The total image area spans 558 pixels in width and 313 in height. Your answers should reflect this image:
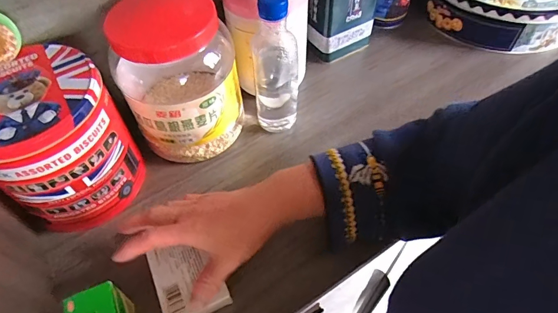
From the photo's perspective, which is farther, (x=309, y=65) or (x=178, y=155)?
(x=309, y=65)

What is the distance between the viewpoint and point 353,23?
22.62 inches

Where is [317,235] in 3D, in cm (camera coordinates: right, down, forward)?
(4.2, 8.7, 41.8)

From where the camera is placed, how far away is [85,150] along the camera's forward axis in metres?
0.364

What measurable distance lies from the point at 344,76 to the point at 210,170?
0.262 meters

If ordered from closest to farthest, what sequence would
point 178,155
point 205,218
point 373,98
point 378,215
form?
point 205,218 < point 378,215 < point 178,155 < point 373,98

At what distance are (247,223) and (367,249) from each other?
0.140 metres

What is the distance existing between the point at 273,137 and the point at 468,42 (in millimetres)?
373

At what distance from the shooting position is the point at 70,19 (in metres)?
0.411

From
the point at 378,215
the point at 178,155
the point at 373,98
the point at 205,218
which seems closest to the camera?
the point at 205,218

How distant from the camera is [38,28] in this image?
0.395 meters

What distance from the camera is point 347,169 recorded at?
0.366 metres

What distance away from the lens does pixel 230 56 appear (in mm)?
440

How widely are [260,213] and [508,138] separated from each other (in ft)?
0.701

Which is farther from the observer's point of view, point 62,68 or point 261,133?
point 261,133

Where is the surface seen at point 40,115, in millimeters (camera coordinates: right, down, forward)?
(-221, -38, 337)

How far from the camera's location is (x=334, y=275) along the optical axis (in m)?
0.407

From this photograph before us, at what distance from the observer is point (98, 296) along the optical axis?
0.325m

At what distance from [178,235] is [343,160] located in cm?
17.5

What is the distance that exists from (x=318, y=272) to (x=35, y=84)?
351 mm

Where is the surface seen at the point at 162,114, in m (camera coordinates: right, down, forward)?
(-0.131, -0.047, 0.413)

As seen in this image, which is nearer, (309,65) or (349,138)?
(349,138)

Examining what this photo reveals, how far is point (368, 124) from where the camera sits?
54.2 cm
